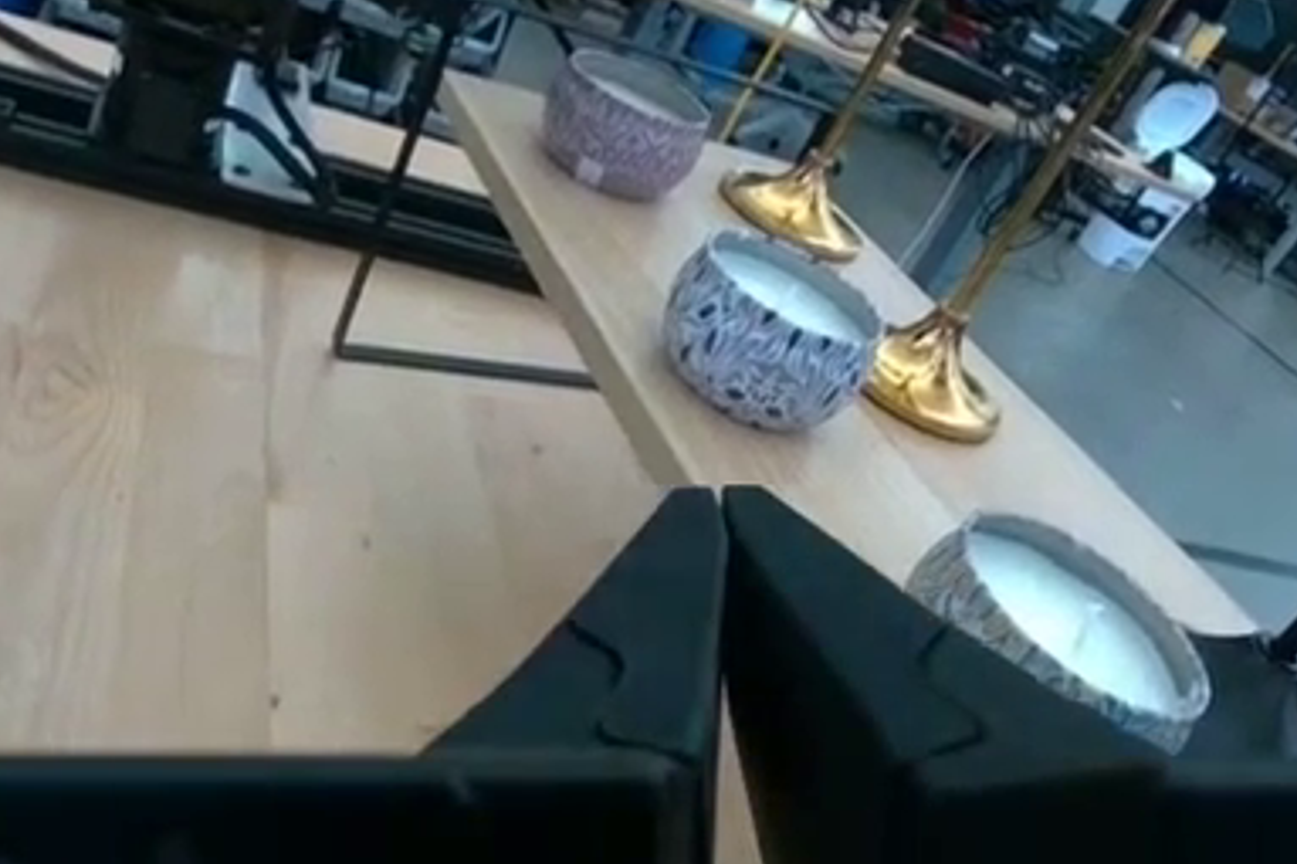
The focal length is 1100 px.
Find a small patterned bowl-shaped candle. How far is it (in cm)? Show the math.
Position in the image: (773, 330)
Opposite edges: (672, 289), (863, 384)
Size in the image = sqrt((863 - 672)^2 + (384 - 289)^2) = 213 px
Physical size: about 5.9 cm
Depth = focal length * physical size / size in the image = 1100 * 5.9 / 213 = 30.5 cm
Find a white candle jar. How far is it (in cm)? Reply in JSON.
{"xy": [1027, 591], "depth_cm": 22.6}
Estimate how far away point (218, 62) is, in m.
0.542
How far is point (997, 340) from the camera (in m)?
3.472
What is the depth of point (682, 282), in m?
0.308
